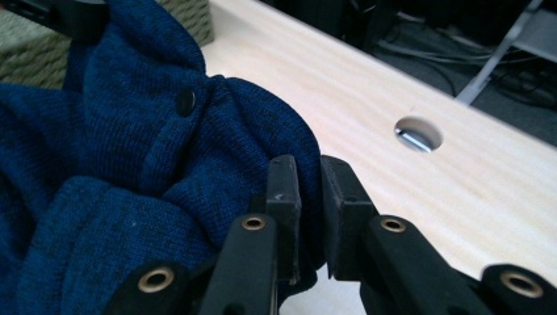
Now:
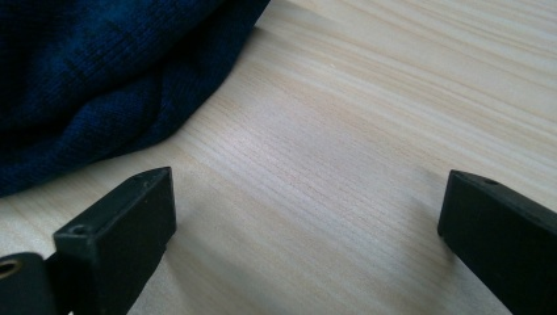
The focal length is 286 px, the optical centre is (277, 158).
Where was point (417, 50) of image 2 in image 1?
out of view
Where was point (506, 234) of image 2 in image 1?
on the gripper
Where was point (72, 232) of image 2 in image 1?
on the gripper
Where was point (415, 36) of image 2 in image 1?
out of view
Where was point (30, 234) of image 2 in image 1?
out of view
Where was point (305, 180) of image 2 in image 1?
out of view
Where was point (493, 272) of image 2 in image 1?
on the gripper
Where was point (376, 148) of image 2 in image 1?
out of view
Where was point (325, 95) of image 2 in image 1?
out of view
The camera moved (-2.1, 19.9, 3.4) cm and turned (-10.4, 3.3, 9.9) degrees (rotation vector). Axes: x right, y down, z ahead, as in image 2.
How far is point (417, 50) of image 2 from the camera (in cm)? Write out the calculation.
In image 1: out of view, so can't triangulate
Estimated depth ≈ 13.9 cm
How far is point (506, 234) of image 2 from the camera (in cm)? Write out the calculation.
In image 1: it moves with the camera, so can't triangulate
Estimated depth ≈ 6.4 cm
